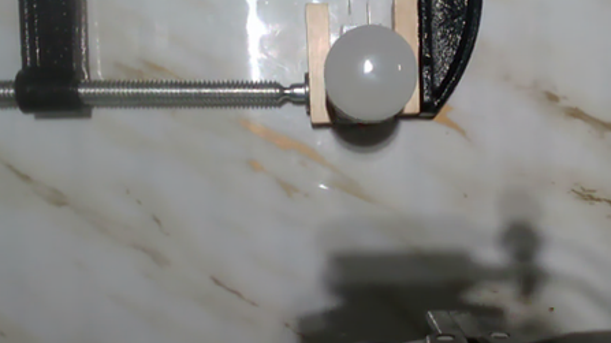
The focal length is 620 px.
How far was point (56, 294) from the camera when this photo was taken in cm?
43.0

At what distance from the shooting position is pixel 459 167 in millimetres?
417

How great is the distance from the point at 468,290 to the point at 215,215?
0.596 ft

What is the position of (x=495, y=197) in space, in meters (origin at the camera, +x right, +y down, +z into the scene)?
(0.131, 0.018, 0.418)

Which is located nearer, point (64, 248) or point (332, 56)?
point (332, 56)

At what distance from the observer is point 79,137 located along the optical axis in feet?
1.390

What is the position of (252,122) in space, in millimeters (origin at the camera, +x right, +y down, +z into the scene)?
(-36, -33, 420)

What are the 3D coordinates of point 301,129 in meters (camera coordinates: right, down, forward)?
(-0.003, -0.029, 0.419)

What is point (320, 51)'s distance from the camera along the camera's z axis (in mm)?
397

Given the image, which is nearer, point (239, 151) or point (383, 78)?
point (383, 78)

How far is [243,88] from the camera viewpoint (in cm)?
40.4

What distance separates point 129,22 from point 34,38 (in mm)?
58

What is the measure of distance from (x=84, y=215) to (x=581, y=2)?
0.364 metres

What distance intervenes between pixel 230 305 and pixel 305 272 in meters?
0.056

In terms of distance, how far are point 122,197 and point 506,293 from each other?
27.1 centimetres

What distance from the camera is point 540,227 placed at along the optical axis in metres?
0.418

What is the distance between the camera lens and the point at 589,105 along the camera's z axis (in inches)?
16.25

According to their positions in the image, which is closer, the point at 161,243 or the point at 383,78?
the point at 383,78

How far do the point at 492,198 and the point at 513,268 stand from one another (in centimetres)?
5.1

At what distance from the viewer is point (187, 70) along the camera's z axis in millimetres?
420

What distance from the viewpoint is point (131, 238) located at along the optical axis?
426 mm
